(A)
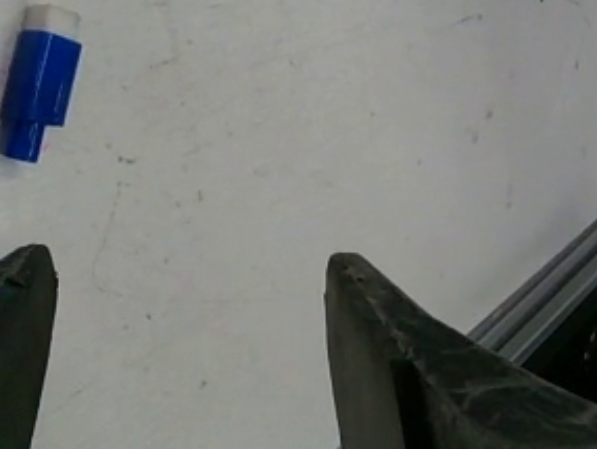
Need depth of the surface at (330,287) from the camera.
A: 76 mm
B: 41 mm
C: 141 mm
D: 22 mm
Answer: C
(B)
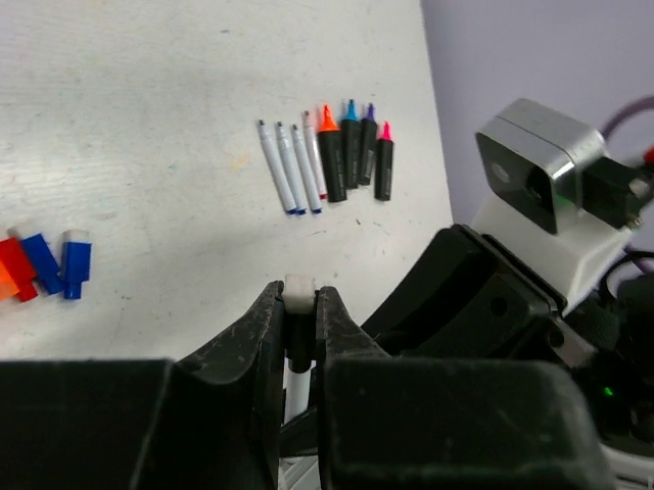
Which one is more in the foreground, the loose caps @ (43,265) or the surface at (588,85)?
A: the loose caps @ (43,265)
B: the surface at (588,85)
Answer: A
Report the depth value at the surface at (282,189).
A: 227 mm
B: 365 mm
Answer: B
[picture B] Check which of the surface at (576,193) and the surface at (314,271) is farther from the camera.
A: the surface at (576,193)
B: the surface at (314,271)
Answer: B
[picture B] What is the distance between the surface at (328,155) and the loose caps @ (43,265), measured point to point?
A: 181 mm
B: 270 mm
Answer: B
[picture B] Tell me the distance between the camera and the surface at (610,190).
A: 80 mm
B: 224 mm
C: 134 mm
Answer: C
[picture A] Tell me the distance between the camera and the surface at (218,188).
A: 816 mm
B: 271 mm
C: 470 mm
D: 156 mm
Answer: B
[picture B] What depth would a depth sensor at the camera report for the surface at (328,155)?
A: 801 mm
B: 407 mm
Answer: B
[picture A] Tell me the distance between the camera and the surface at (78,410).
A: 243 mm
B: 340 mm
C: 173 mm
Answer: A
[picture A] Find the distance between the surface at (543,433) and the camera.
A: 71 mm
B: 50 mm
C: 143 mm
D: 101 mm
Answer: A
